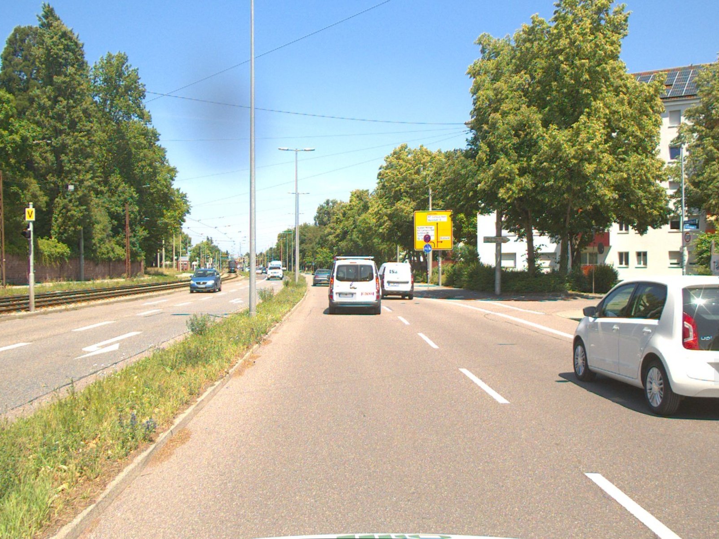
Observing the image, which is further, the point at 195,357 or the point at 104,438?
the point at 195,357

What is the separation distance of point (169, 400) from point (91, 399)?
29.1 inches

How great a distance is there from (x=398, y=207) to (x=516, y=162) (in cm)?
3238

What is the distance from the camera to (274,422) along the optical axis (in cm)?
716

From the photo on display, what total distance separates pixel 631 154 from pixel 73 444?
3619 centimetres

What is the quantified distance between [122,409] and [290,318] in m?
14.6

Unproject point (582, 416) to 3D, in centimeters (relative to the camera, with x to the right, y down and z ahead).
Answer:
(235, 147, 764)

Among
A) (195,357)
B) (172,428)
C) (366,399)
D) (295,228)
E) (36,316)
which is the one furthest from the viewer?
(295,228)

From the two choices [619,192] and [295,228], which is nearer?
[619,192]

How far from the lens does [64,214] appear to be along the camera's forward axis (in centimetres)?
6408

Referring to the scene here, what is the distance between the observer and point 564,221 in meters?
39.6

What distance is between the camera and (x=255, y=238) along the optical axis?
19392 millimetres

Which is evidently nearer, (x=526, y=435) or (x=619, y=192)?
(x=526, y=435)

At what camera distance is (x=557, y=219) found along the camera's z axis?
43.9 meters

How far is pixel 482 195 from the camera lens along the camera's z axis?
38193 mm

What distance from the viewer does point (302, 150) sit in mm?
46345

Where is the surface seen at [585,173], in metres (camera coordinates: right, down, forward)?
(11.23, -4.57, 36.08)

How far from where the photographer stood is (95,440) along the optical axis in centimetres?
564

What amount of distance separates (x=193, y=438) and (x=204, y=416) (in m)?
0.99

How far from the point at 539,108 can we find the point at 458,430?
34.6 m

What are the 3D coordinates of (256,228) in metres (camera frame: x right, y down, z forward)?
(-2.75, -1.04, 19.39)

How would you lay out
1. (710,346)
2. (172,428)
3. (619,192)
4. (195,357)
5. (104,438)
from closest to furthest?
1. (104,438)
2. (172,428)
3. (710,346)
4. (195,357)
5. (619,192)

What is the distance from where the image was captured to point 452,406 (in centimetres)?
813
